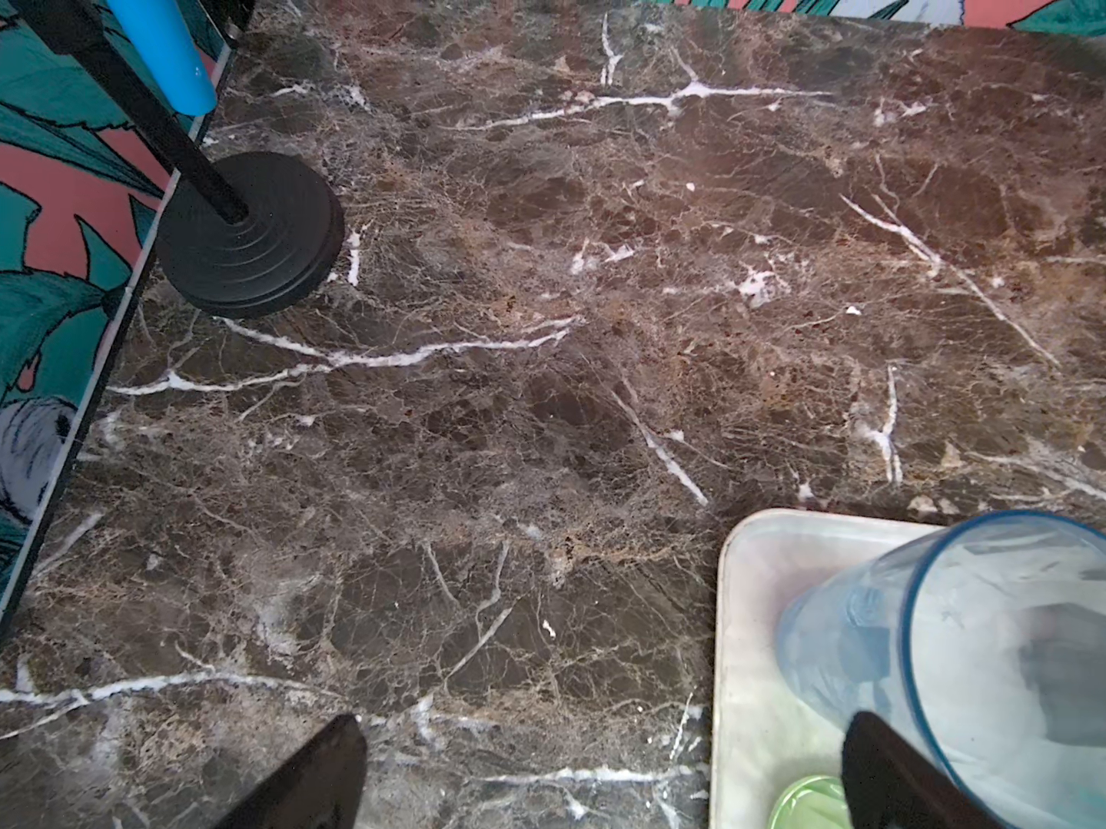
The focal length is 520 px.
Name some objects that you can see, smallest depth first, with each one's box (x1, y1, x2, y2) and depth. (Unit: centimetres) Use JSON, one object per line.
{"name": "bright blue object", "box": [110, 0, 217, 116], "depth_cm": 22.8}
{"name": "black round-base stand", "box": [155, 151, 344, 319], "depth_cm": 32.5}

